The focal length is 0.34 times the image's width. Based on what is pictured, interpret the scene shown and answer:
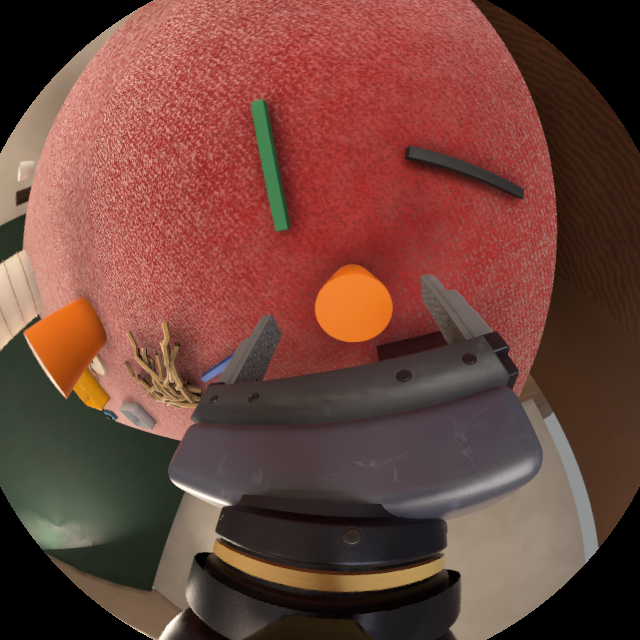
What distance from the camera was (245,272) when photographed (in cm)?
24.9

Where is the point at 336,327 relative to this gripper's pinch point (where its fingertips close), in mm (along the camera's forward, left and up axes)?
(43, 3, -16)

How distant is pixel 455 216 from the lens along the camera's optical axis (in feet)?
0.603

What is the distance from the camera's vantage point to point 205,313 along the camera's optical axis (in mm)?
289

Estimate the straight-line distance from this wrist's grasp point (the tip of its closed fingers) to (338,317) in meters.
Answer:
0.038

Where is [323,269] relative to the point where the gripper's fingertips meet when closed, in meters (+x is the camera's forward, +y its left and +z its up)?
(0.082, 0.015, 0.047)

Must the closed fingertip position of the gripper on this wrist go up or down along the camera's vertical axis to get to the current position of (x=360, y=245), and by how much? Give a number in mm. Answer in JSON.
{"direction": "up", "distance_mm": 69}

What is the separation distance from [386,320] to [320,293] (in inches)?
2.50

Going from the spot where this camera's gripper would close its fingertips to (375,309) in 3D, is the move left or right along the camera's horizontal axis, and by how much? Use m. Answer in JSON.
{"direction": "right", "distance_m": 0.029}

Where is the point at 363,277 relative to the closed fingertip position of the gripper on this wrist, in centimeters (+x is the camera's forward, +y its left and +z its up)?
(1.5, -1.6, 2.5)

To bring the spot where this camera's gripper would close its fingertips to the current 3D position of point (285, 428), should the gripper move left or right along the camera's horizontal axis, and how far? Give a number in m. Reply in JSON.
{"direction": "left", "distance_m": 0.028}

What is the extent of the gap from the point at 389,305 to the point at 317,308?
6.3cm

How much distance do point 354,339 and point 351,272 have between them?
0.065 metres

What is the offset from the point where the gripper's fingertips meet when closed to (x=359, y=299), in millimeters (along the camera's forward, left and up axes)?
(26, -15, 8)

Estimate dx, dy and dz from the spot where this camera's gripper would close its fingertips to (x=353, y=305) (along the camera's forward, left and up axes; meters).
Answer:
(0.029, -0.010, 0.003)

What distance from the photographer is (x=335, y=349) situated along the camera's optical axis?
0.295m

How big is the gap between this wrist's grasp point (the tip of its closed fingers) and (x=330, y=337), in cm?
13.5

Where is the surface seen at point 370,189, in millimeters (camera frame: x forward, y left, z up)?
(185, -50, 129)

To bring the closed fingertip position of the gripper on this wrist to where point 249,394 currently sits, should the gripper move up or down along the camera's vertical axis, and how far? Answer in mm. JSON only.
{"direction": "down", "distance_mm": 36}

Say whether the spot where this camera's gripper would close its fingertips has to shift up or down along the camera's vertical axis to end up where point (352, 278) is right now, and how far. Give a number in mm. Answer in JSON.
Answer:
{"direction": "up", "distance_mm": 24}
